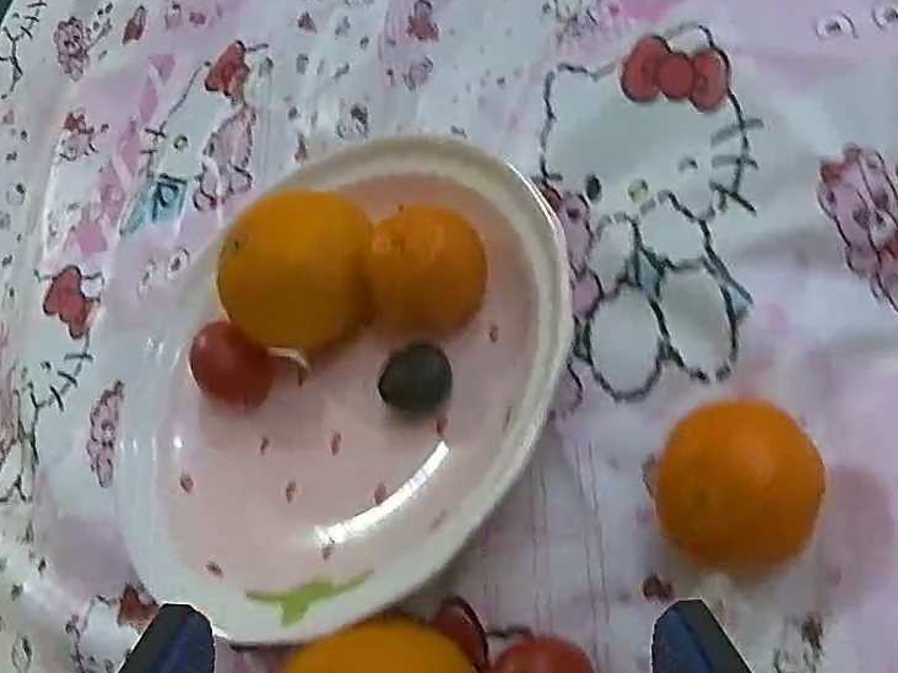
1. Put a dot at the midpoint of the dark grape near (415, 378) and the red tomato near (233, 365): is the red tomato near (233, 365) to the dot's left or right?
Left
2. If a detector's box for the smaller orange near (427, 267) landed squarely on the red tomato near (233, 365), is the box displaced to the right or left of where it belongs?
Left
